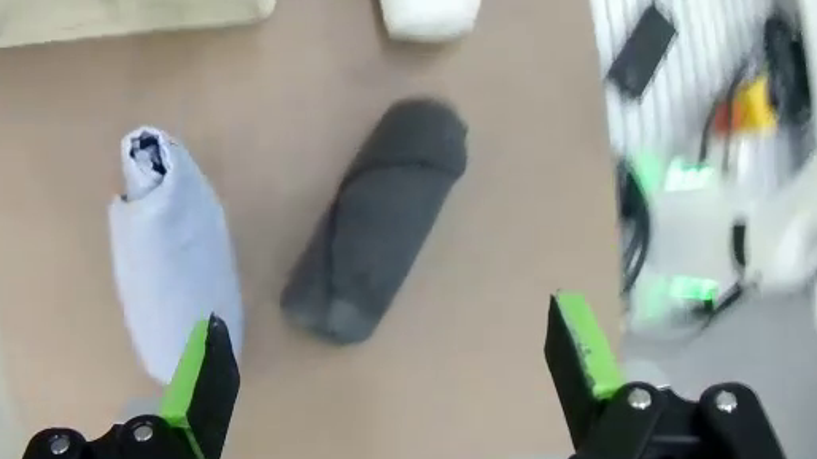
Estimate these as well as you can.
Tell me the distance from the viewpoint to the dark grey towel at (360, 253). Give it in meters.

0.418 m

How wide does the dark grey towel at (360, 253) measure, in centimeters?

7.5 cm

